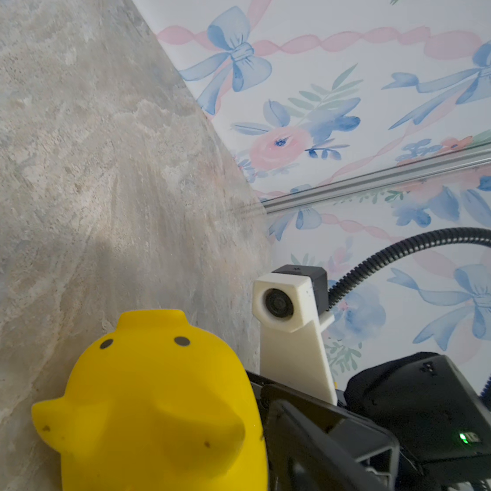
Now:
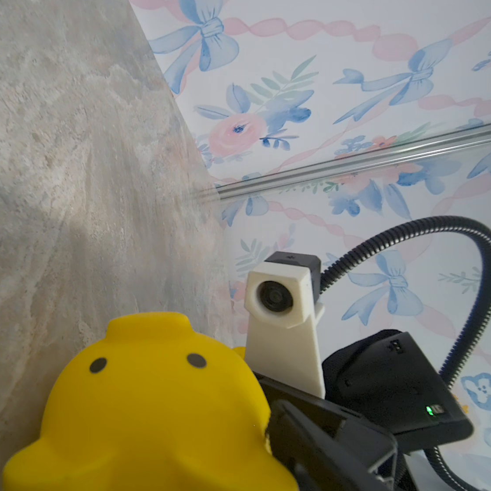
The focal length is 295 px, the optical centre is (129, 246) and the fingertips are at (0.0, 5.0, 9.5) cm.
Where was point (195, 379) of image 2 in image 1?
[178, 353]
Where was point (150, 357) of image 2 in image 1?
[146, 339]
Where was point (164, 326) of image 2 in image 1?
[162, 317]
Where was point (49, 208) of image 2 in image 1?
[78, 225]
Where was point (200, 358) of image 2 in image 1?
[185, 340]
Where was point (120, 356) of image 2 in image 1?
[123, 338]
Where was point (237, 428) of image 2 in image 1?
[210, 389]
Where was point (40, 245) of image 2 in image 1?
[69, 254]
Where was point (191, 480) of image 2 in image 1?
[163, 418]
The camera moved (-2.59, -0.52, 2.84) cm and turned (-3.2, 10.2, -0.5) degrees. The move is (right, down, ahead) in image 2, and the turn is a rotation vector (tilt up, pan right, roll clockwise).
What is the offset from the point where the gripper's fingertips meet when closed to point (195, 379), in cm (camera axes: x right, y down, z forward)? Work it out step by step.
In image 1: (178, 353)
Lens distortion: small
Without the rotation = (178, 353) rotated by (3.2, -10.2, 0.5) degrees = (124, 334)
Shift in x = 124 - 195 = -71 px
Pixels from centre = 124 - 129 = -5 px
Depth = (focal length * move right - pixels from centre * move ahead) / shift = (295 * (-2.59) - (-5) * 2.84) / (-71) = (-764.05 - (-14.2)) / (-71) = -749.85 / (-71) = 10.6 cm
Right of the camera ≈ 2.4 cm
Down from the camera ≈ 4.5 cm
Offset = (right, down, depth) - fingertips = (2.4, 4.5, 10.6) - (0.0, 5.0, 9.5) = (2.4, -0.5, 1.1) cm
Between the fingers? maybe
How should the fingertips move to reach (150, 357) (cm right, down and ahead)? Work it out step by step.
In image 1: (146, 339)
Lens distortion: small
Without the rotation = (146, 339) rotated by (3.2, -10.2, 0.5) degrees = (93, 322)
Shift in x = 93 - 150 = -57 px
Pixels from centre = 93 - 129 = -36 px
Depth = (focal length * move right - pixels from centre * move ahead) / shift = (295 * (-2.59) - (-36) * 2.84) / (-57) = (-764.05 - (-102.24)) / (-57) = -661.81 / (-57) = 11.6 cm
Right of the camera ≈ 0.8 cm
Down from the camera ≈ 4.1 cm
Offset = (right, down, depth) - fingertips = (0.8, 4.1, 11.6) - (0.0, 5.0, 9.5) = (0.8, -0.9, 2.1) cm
Between the fingers? no
